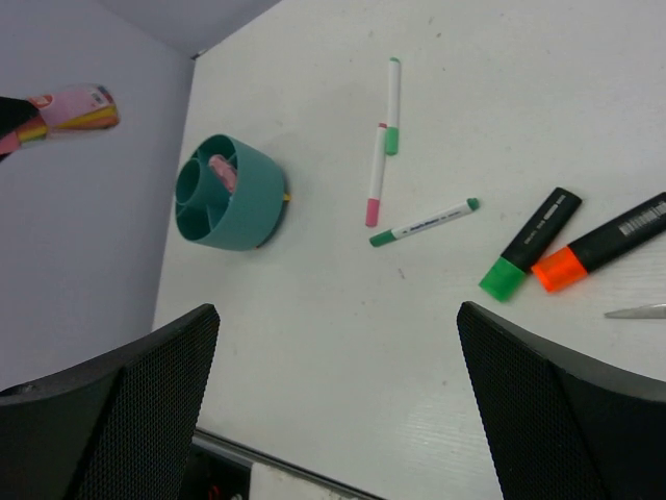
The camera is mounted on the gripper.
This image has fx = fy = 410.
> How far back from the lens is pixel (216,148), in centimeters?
57.0 cm
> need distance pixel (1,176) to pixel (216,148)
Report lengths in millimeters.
370 mm
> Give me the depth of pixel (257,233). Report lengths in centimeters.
54.3 cm
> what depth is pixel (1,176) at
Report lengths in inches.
25.1 in
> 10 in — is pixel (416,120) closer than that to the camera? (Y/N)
N
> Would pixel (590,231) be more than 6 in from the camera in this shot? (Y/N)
Y
